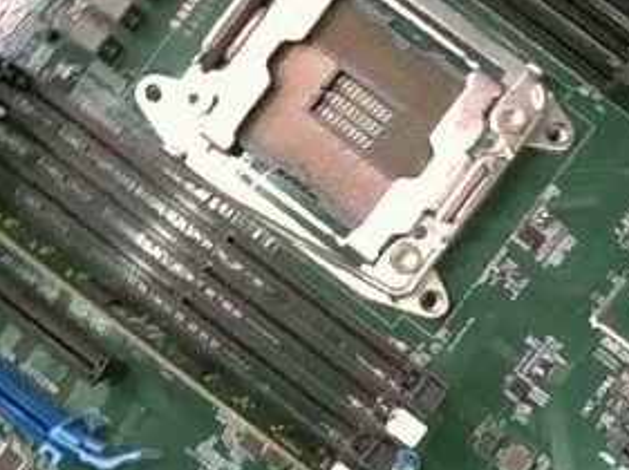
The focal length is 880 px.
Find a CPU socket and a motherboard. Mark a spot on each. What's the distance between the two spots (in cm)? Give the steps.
CPU socket: pixel (345, 108), depth ≈ 23.8 cm
Motherboard: pixel (216, 231), depth ≈ 23.8 cm
Offset in the image plane ≈ 4.8 cm
Depth offset = 23.8 - 23.8 = 0.0 cm
Total distance = sqrt(offset in the image plane^2 + depth offset^2) = sqrt(4.8^2 + 0.0^2) = 4.8 cm
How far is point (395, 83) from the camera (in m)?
0.237
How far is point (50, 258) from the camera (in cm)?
23.7
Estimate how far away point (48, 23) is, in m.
0.242
